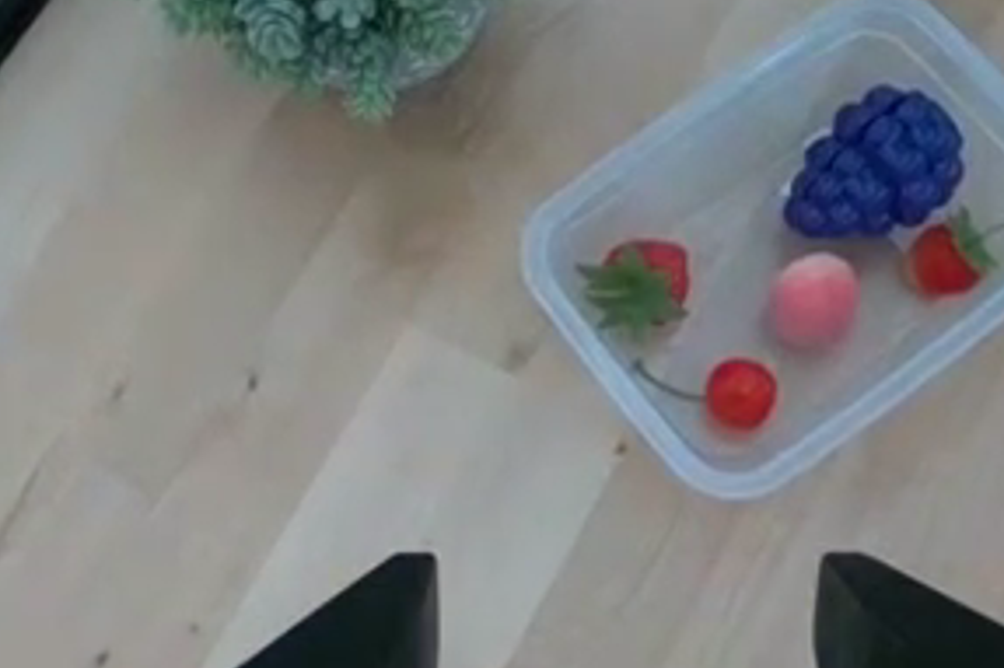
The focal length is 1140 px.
<question>If the peach-coloured ball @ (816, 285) and the strawberry @ (638, 285) traded places in a tray, with the peach-coloured ball moving to where the strawberry @ (638, 285) is, which way in the image would the peach-coloured ball move, left or right?</question>
<answer>Left</answer>
<question>Which side should I shove the peach-coloured ball from, right or left, so it slides out of the frame across the closer side edge?</question>
<answer>Left</answer>
